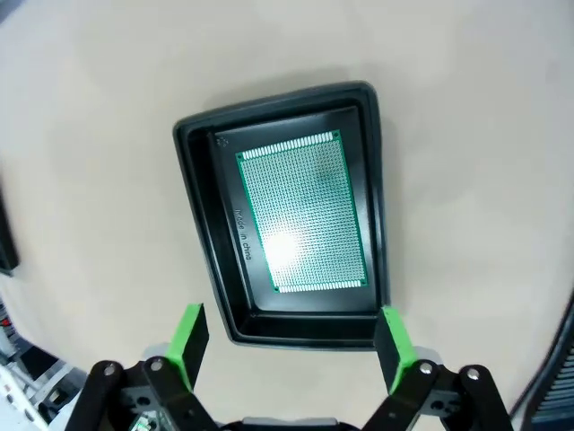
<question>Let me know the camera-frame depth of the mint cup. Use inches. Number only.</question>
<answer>not found</answer>
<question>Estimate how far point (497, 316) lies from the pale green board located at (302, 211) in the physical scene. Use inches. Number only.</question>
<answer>7.6</answer>
